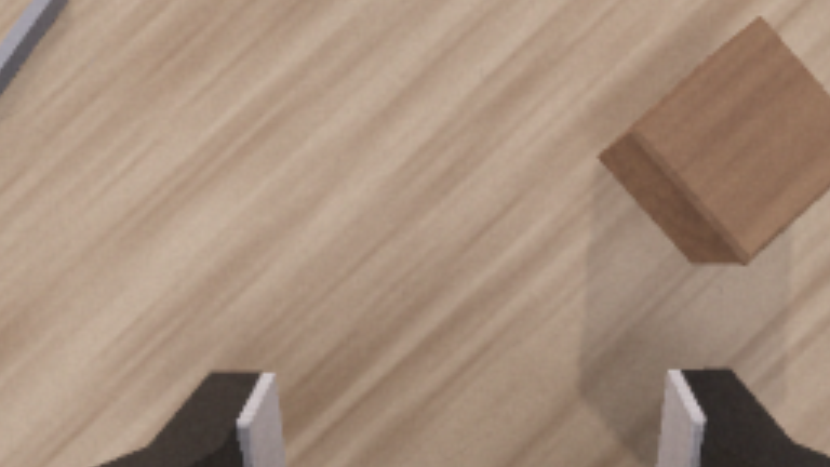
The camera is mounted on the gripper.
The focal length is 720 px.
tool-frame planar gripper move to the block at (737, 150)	45 mm right and 50 mm up
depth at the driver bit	143 mm
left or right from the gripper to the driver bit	left
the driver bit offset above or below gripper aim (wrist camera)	63 mm up
